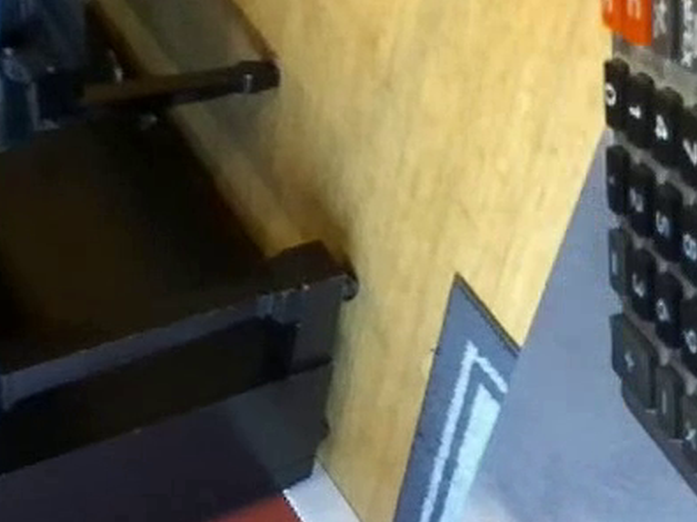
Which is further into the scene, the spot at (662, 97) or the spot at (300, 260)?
the spot at (300, 260)
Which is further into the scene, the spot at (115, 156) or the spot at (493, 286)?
the spot at (115, 156)
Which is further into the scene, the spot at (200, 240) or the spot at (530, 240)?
the spot at (200, 240)
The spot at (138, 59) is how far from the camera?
~2.98 m
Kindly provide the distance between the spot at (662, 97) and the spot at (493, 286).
~1.82 m
